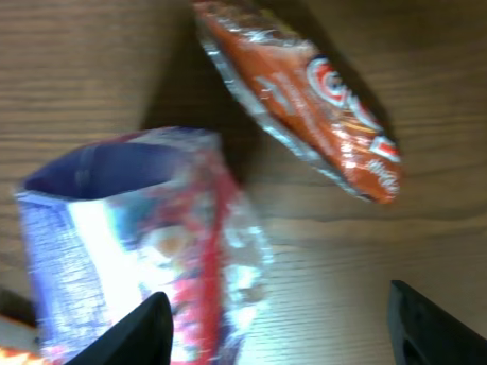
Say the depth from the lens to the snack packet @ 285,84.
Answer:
0.198m
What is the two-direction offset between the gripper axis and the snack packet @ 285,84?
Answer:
right: 0.009m and up: 0.044m
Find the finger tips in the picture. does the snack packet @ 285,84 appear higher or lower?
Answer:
higher
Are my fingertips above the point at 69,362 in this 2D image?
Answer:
yes
